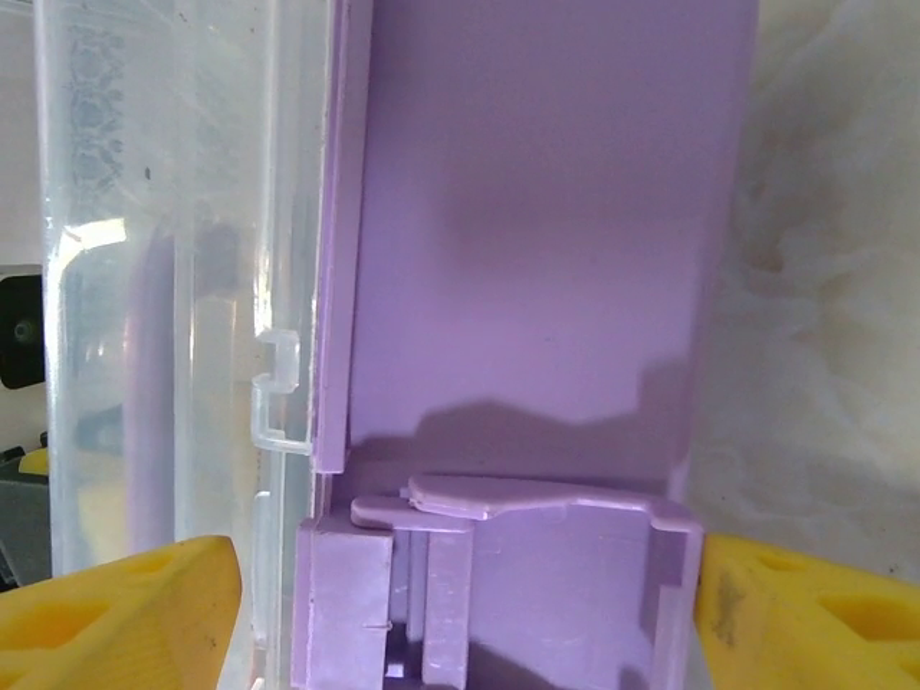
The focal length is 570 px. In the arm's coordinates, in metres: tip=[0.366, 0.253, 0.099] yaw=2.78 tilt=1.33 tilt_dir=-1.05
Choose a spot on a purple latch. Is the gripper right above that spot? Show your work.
Purple latch: pixel (519, 574)
Where the gripper would land: (854, 541)
Error right in the picture ≈ 0.013 m (as if seen from straight overhead; perspective puts the point's pixel left of the landing spot)
Error up in the picture ≈ 0.001 m
Picture right, in the arm's axes = (cos(yaw), sin(yaw)) = (cos(2.78), sin(2.78)) = (-0.935, 0.354)
Picture up, in the arm's axes = (-sin(yaw), cos(yaw)) = (-0.354, -0.935)
Move = error right * picture right + error up * picture up = 0.013 * (-0.935, 0.354) + 0.001 * (-0.354, -0.935) = (-0.013, 0.004) m
New position = tip + move = (0.366, 0.253) + (-0.013, 0.004) = (0.353, 0.257) m
Distance to move = sqrt((-0.013)^2 + 0.004^2) = 0.014 m
Lined up (within 0.02 m)? 0.014 < 0.02, so yes
